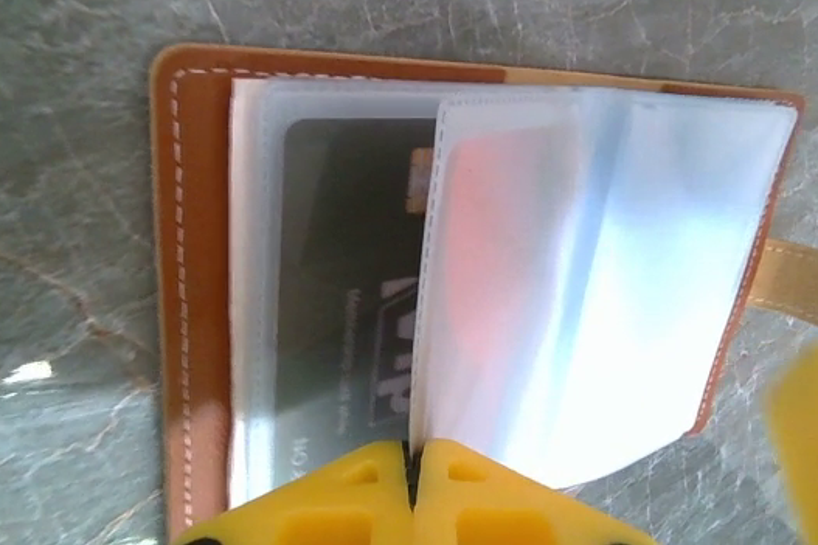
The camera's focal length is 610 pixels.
How much does the wrist need to advance for the fingertips to be even with the card holder at (191, 76)? I need it in centimeters.
1.6 centimeters
left/right distance from the fingertips to the card holder at (191, 76)
(A) 3.1 centimeters to the right (B) 3.1 centimeters to the left
(B)
To aim the TCP right at the card holder at (191, 76), is that up or down in the image?
(A) up (B) down
(A)
